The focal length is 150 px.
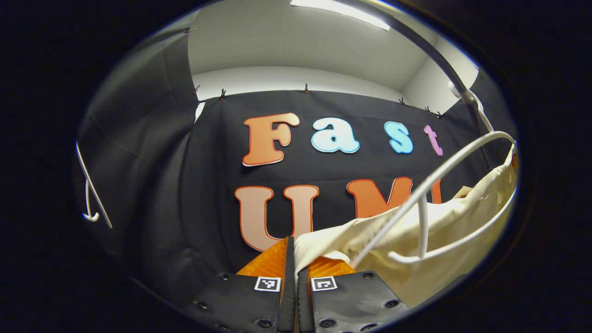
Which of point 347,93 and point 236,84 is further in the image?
point 236,84

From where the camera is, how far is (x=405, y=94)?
1581mm

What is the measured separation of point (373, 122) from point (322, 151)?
387mm

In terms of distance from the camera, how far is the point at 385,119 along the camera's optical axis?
719mm

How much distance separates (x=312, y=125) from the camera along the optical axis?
69.8cm

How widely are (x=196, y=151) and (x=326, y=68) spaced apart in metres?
1.80

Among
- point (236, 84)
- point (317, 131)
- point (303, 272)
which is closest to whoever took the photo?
point (303, 272)

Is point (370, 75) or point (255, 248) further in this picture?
point (370, 75)

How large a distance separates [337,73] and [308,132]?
1.51 m

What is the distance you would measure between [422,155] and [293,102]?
0.81m

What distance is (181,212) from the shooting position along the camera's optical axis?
1.568 ft

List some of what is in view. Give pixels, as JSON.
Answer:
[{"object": "black rail", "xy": [444, 64]}, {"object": "white plastic hanger", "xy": [423, 228]}]

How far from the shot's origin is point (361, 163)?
606 millimetres

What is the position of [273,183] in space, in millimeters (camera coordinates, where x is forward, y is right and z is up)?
(585, -89, -66)

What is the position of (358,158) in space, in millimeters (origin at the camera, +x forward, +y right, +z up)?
(615, 279, 50)

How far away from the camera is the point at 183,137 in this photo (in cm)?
61.0

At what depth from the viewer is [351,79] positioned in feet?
4.79

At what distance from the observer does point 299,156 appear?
2.076 ft
